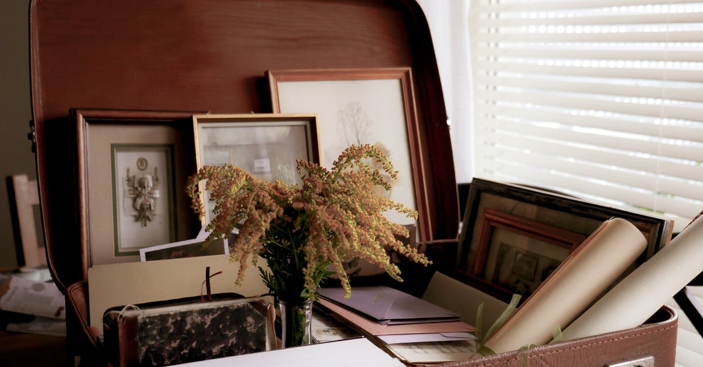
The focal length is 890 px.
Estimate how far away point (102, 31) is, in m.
1.14
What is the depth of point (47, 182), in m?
1.08
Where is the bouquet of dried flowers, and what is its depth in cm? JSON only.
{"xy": [307, 220], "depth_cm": 85.3}
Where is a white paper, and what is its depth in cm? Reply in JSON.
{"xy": [311, 356], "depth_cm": 82.5}
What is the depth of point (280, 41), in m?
1.27
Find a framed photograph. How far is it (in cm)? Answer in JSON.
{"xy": [532, 235], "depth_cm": 106.8}
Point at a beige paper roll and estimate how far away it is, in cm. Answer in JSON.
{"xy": [572, 285], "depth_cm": 93.2}
